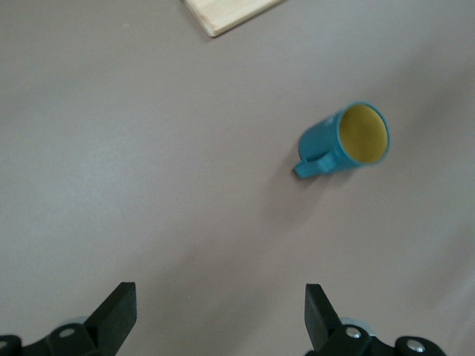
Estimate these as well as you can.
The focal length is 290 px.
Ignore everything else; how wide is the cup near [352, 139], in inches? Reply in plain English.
The real width of the cup near [352, 139] is roughly 2.7 in.

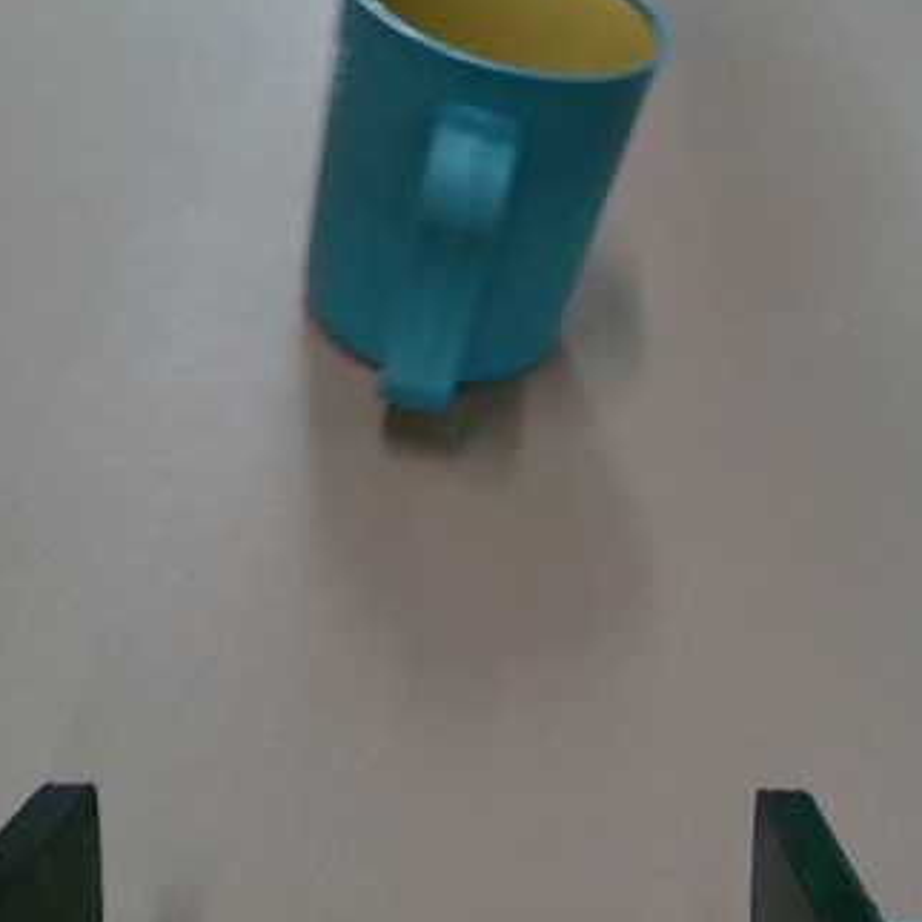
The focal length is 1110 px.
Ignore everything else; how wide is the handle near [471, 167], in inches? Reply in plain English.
The real width of the handle near [471, 167] is roughly 0.6 in.

